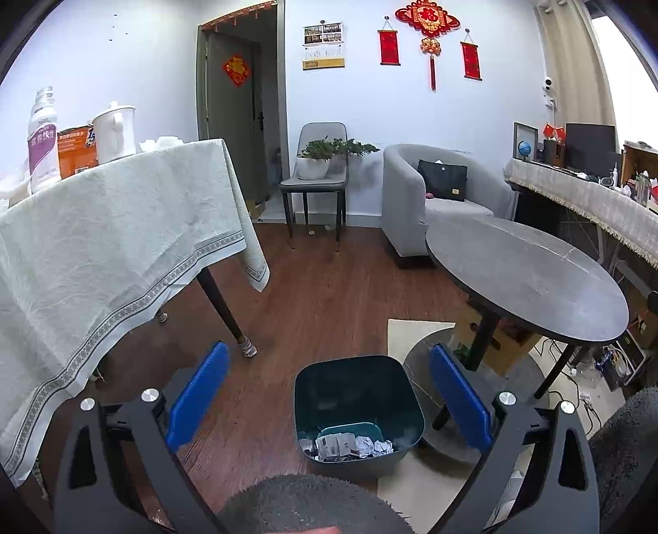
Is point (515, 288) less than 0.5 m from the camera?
Yes.
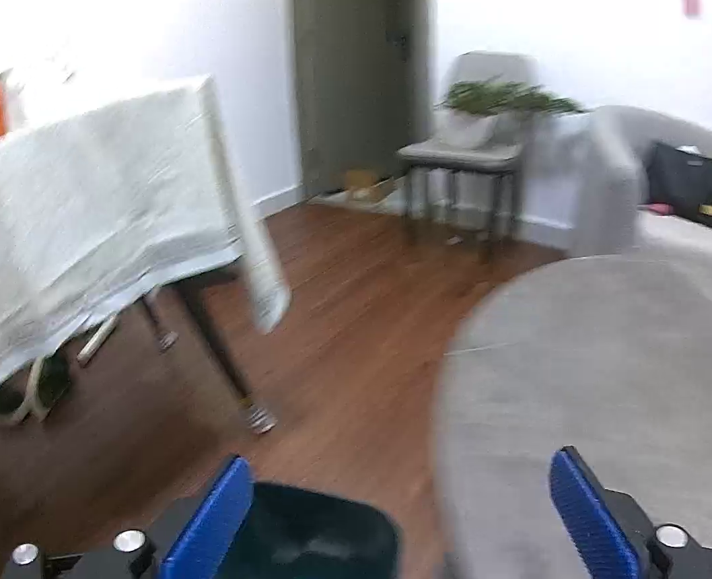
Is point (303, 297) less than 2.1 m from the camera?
Yes.
